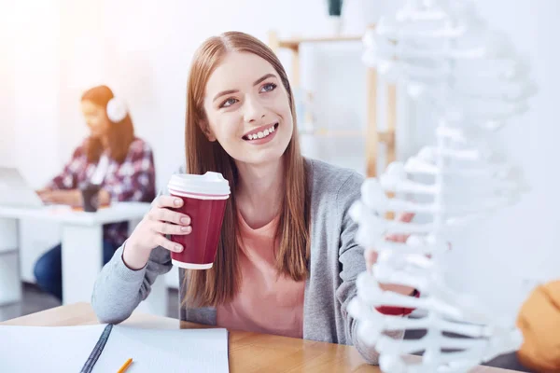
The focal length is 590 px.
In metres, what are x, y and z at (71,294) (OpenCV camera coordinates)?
(-0.86, 0.44, 2.41)

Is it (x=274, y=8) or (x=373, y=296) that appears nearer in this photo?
(x=373, y=296)

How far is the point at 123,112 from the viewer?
2971 millimetres

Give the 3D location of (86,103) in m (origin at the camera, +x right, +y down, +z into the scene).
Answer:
(-1.00, -0.43, 3.02)

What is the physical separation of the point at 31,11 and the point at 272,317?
321 centimetres

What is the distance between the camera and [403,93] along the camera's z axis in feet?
1.91

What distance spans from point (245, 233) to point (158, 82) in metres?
2.42

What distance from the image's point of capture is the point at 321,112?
3.07 metres

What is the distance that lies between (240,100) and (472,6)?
0.67 m

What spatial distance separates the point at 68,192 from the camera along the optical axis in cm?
267

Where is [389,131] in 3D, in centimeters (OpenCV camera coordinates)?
(52, -27, 281)

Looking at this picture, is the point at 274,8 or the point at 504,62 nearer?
the point at 504,62

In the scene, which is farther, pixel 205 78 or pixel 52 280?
pixel 52 280

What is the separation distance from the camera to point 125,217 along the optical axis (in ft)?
7.86

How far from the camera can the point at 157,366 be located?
81cm

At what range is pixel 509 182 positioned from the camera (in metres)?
0.52

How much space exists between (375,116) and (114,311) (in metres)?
1.79

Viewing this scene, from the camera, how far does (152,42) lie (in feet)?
11.5

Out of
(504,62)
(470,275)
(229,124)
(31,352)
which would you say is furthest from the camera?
(470,275)

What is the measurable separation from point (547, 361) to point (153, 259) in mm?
1696

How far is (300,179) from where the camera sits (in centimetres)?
121

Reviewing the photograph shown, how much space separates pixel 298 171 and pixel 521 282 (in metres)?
1.87

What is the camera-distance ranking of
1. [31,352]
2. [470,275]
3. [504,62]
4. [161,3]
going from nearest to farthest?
[504,62]
[31,352]
[470,275]
[161,3]
